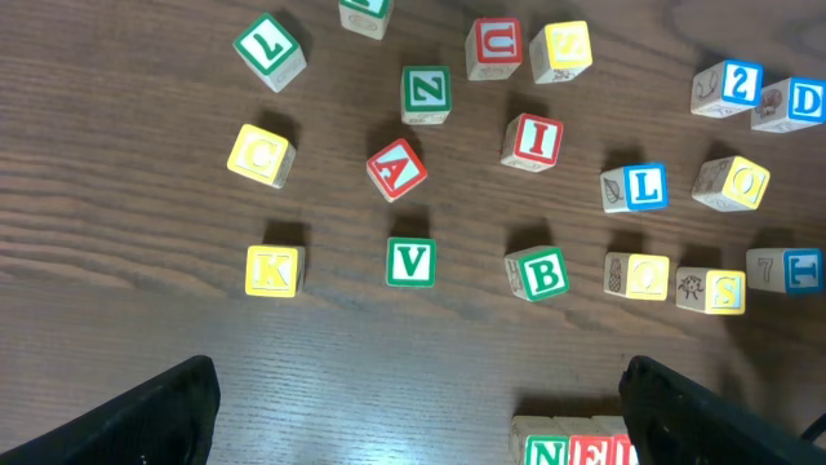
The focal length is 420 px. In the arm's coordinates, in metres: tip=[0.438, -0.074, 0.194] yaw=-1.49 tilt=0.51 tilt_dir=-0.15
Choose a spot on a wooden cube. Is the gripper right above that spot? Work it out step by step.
Wooden cube: at (732, 180)
Going straight down, the gripper lands at: (378, 292)
Gap right in the picture ~ 0.243 m
Gap up in the picture ~ 0.081 m
Picture right, in the arm's axes = (cos(yaw), sin(yaw)) = (cos(-1.49), sin(-1.49)) = (0.081, -0.997)
Picture up, in the arm's axes = (-sin(yaw), cos(yaw)) = (0.997, 0.081)
Move = gap right * picture right + gap up * picture up = 0.243 * (0.081, -0.997) + 0.081 * (0.997, 0.081) = (0.100, -0.236) m
New position = tip + move = (0.438, -0.074) + (0.100, -0.236) = (0.538, -0.310) m
Distance to move = sqrt(0.100**2 + (-0.236)**2) = 0.256 m
Lined up (within 0.02 m)? 0.256 >= 0.02, so no
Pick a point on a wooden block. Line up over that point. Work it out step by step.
Wooden block: at (560, 44)
Going straight down, the gripper lands at: (378, 292)
Gap right in the picture ~ 0.117 m
Gap up in the picture ~ 0.167 m
Picture right, in the arm's axes = (cos(yaw), sin(yaw)) = (cos(-1.49), sin(-1.49)) = (0.081, -0.997)
Picture up, in the arm's axes = (-sin(yaw), cos(yaw)) = (0.997, 0.081)
Move = gap right * picture right + gap up * picture up = 0.117 * (0.081, -0.997) + 0.167 * (0.997, 0.081) = (0.176, -0.103) m
New position = tip + move = (0.438, -0.074) + (0.176, -0.103) = (0.614, -0.177) m
Distance to move = sqrt(0.176**2 + (-0.103)**2) = 0.204 m
Lined up before moving (within 0.02 m)? 0.204 >= 0.02, so no
